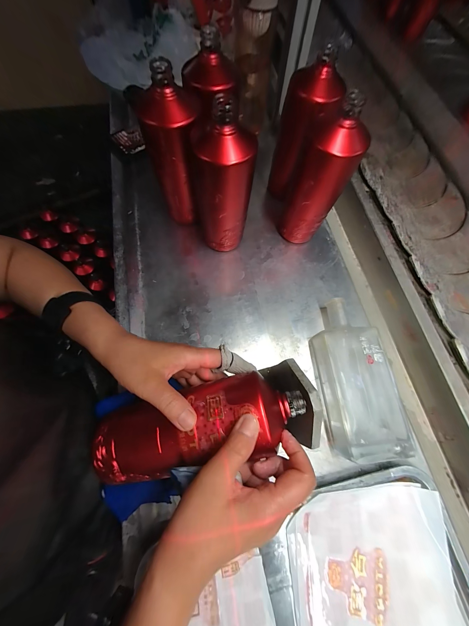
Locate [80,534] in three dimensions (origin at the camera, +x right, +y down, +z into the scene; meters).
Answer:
(-0.193, 0.277, 0.286)

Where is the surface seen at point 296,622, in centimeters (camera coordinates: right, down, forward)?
(7.1, 35.4, 26.0)

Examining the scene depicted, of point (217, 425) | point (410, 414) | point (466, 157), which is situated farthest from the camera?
point (466, 157)

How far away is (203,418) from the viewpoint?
0.21m

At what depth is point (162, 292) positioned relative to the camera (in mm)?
392

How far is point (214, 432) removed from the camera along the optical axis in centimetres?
20.4

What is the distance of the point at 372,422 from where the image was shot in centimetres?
29.7

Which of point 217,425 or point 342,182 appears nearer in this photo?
point 217,425

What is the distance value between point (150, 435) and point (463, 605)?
417 millimetres

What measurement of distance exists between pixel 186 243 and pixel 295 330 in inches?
9.90

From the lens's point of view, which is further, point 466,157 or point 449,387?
point 466,157

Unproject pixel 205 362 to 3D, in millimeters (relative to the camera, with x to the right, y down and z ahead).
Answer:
(-31, 54, 247)

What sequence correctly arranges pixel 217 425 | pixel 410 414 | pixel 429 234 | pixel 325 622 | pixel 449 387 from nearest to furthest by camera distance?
pixel 217 425 < pixel 325 622 < pixel 449 387 < pixel 410 414 < pixel 429 234

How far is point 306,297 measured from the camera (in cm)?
40.3

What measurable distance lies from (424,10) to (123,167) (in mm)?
1017

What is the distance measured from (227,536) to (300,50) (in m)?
0.81

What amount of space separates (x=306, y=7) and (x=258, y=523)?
2.617 feet

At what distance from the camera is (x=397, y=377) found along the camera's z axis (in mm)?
399

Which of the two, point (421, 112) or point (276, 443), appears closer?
point (276, 443)

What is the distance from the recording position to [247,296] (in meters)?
0.40

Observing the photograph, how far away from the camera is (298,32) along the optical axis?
0.47 m

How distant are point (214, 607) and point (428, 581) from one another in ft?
0.85

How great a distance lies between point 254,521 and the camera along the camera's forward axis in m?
0.17
